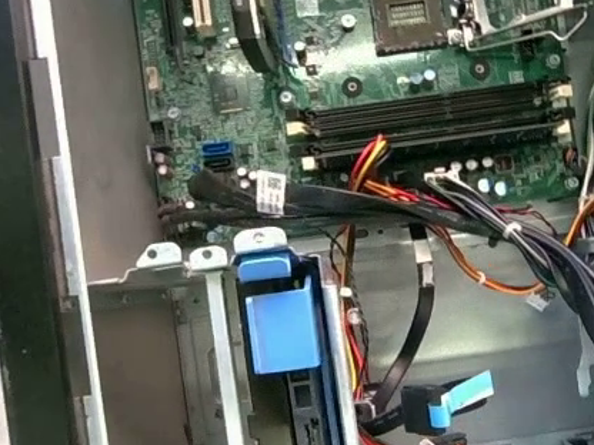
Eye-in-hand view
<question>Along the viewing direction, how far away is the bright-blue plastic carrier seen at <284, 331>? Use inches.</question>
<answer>About 7.3 inches.</answer>
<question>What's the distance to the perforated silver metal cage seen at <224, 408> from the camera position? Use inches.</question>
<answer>The perforated silver metal cage seen at <224, 408> sits about 7.4 inches away.</answer>
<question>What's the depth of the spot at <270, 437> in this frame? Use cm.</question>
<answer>Roughly 18.8 centimeters from the viewpoint.</answer>
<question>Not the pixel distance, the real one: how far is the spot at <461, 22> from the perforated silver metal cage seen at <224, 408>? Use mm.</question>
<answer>256 millimeters</answer>
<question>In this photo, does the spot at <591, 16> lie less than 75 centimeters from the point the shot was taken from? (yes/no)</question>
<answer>yes</answer>
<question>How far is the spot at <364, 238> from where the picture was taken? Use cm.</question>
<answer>Roughly 33.5 centimeters.</answer>
